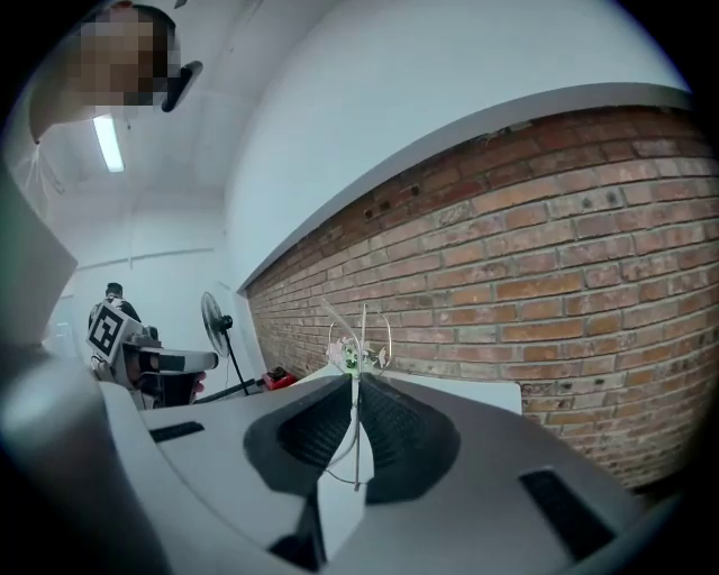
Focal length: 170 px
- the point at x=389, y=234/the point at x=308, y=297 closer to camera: point at x=389, y=234
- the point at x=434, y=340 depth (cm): 51
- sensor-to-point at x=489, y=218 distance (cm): 36
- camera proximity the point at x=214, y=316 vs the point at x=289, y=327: point at x=289, y=327
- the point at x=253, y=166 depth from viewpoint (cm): 101
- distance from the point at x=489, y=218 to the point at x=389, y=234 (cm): 31
